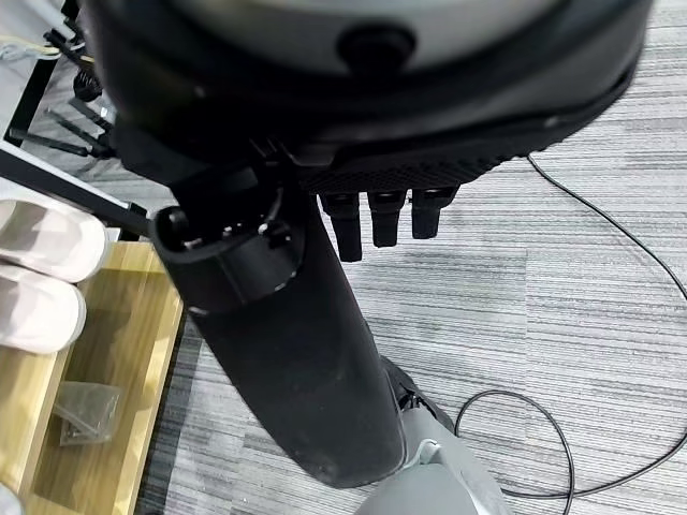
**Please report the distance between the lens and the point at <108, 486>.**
around 52.9 cm

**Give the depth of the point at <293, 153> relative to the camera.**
around 5.4 cm

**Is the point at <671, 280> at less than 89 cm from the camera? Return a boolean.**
true

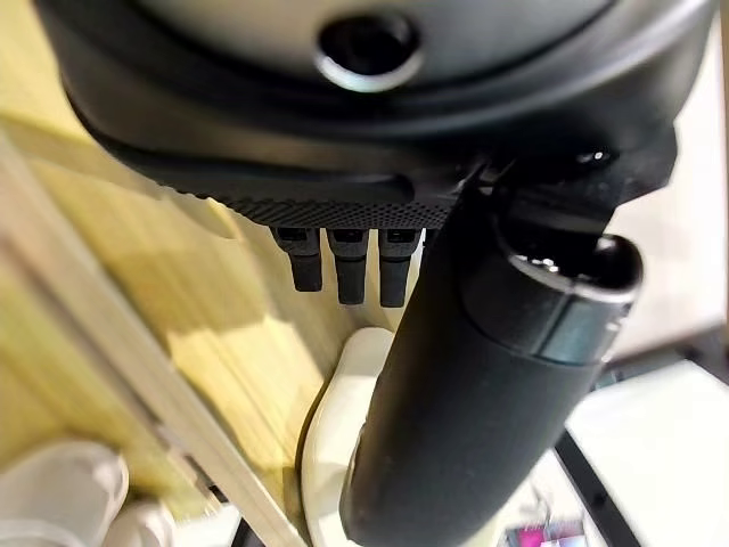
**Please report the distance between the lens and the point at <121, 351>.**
around 11.5 cm

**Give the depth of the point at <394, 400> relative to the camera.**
around 7.5 cm

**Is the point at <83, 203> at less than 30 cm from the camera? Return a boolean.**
true

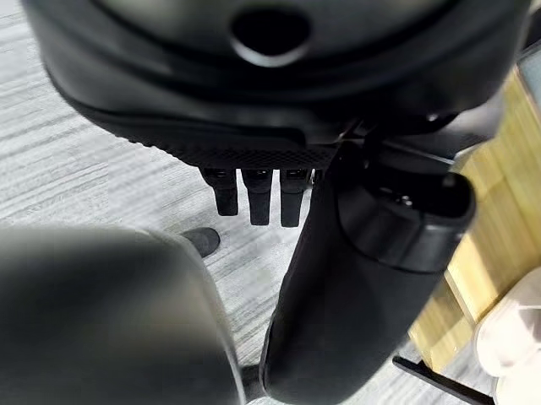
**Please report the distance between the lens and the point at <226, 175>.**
around 11.4 cm

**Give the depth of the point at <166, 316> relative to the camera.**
around 13.2 cm

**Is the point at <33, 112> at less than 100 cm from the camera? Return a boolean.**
true

